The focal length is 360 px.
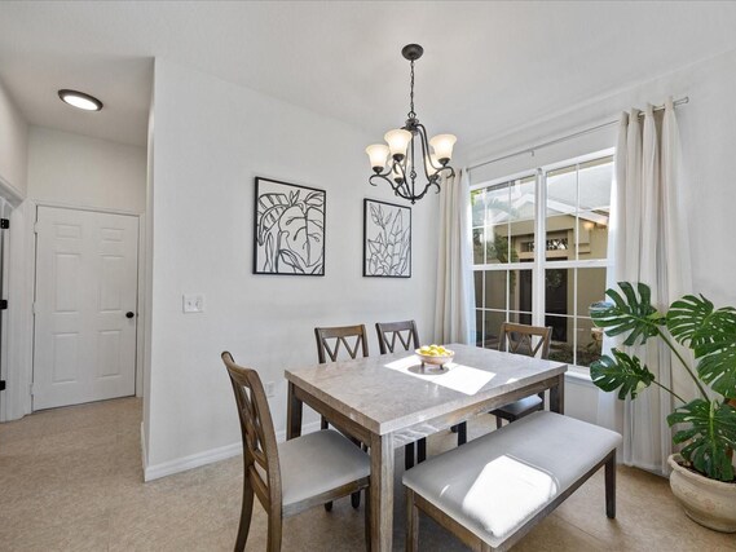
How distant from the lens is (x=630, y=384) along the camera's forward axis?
83.9 inches

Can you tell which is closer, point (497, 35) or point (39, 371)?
point (497, 35)

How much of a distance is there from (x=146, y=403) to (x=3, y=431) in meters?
1.68

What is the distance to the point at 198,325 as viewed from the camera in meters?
2.53

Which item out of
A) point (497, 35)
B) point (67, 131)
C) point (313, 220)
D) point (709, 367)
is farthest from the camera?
point (67, 131)

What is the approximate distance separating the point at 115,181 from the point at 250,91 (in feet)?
6.72

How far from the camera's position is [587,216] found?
2860 millimetres

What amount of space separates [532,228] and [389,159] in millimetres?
1686

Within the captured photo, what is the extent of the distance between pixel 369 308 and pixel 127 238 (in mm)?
2678

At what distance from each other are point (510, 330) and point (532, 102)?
182 centimetres

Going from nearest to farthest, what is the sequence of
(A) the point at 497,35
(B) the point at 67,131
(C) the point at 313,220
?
(A) the point at 497,35 → (C) the point at 313,220 → (B) the point at 67,131

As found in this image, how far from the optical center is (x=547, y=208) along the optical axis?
3123mm

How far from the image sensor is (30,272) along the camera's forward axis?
345 centimetres

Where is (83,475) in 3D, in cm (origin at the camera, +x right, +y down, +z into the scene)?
(-181, 127, 237)

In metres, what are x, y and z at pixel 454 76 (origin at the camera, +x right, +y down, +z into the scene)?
(0.61, -1.39, 2.48)

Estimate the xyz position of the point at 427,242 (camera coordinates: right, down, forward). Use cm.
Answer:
(66, -37, 388)

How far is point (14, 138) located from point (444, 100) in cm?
346

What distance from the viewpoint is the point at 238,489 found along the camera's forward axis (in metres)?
2.21

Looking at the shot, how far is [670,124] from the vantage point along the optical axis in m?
2.25

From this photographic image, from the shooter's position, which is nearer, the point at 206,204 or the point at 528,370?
the point at 528,370

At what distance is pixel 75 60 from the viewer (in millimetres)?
2408

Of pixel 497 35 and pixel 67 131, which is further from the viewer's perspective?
pixel 67 131

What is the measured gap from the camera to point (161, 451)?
2.36 meters
